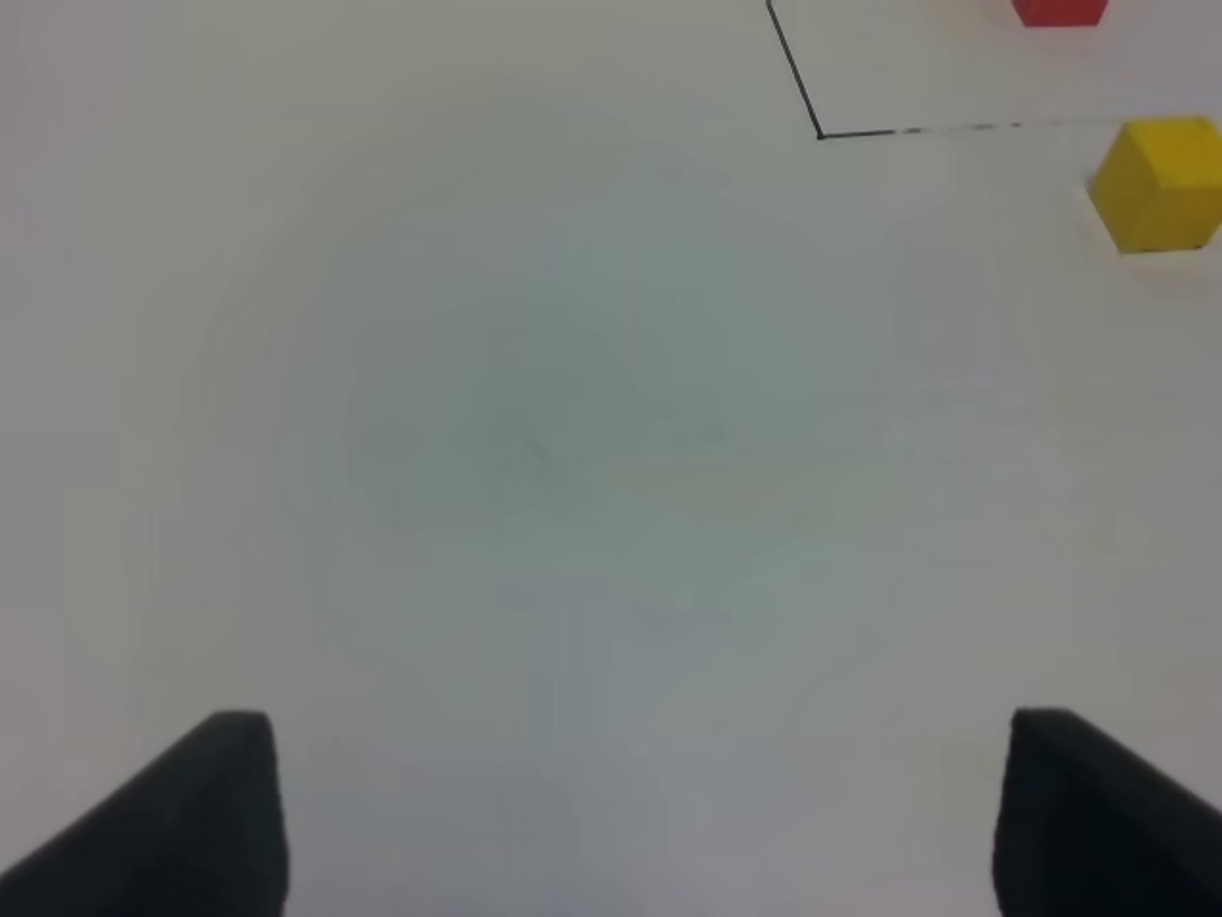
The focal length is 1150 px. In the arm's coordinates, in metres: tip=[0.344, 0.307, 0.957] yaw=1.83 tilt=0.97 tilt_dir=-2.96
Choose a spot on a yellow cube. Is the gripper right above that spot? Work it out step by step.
Yellow cube: pixel (1156, 190)
Going straight down, the gripper lands: below the image
Gap right in the image ≈ 0.235 m
Gap up in the image ≈ 0.300 m
Image right, in the arm's axes = (cos(yaw), sin(yaw)) = (cos(1.83), sin(1.83)) = (-0.256, 0.967)
Image up, in the arm's axes = (-sin(yaw), cos(yaw)) = (-0.967, -0.256)
Move = gap right * image right + gap up * image up = 0.235 * (-0.256, 0.967) + 0.300 * (-0.967, -0.256) = (-0.350, 0.150) m
New position = tip + move = (0.344, 0.307) + (-0.350, 0.150) = (-0.006, 0.457) m
Distance to move = sqrt((-0.350)^2 + 0.150^2) = 0.381 m
Lined up (within 0.02 m)? 0.381 >= 0.02, so no
